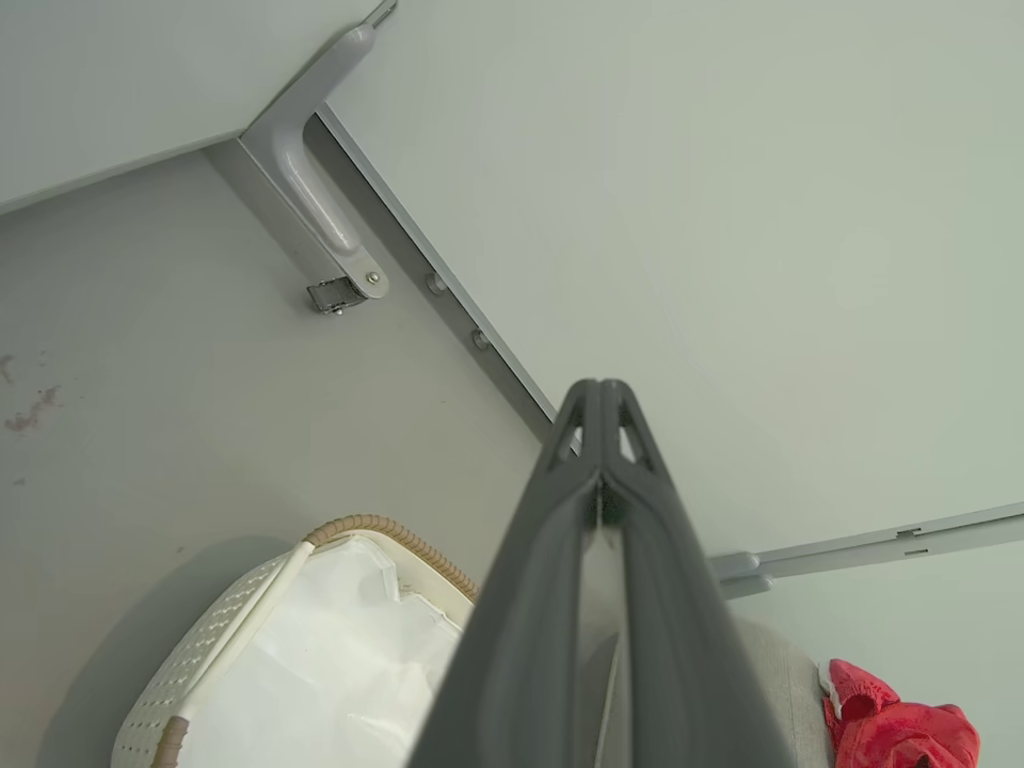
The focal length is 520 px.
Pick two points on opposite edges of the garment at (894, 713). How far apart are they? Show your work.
Physical size ≈ 15.3 cm
Endpoints: (825, 713), (962, 713)
Size in the image = 962 - 825 = 137 px
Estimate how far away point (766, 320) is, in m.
0.66
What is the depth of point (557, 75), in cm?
54.8
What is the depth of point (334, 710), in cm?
42.4
